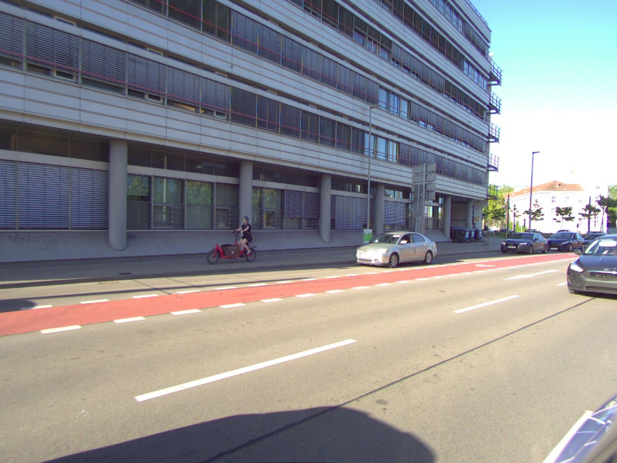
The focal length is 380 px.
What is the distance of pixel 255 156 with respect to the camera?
17.9 m

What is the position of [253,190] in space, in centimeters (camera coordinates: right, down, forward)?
(-284, -202, 1958)

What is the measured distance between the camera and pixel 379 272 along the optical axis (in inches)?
533

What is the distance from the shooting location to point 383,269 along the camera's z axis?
47.2ft

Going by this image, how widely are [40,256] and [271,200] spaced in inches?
439

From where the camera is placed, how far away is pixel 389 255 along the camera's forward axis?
51.3 feet

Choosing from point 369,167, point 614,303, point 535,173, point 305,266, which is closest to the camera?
point 614,303

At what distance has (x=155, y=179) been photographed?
51.8 ft

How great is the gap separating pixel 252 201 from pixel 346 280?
834 centimetres

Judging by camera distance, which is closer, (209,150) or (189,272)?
(189,272)

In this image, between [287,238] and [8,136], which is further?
[287,238]

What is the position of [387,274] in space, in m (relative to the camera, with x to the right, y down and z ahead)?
(2.63, 1.39, 12.90)

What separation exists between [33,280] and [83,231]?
407cm

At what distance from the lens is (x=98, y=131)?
41.9 ft

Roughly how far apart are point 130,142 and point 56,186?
3.04 m

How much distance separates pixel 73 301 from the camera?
759 centimetres

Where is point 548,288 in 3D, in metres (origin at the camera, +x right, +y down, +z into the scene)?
(6.31, 1.43, 10.35)

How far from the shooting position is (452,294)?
355 inches

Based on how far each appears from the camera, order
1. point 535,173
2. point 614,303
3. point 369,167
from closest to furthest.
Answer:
point 614,303
point 369,167
point 535,173

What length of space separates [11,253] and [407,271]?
42.6ft

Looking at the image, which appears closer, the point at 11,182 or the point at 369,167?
the point at 11,182

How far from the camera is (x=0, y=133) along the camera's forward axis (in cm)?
1179

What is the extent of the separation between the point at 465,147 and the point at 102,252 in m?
33.2
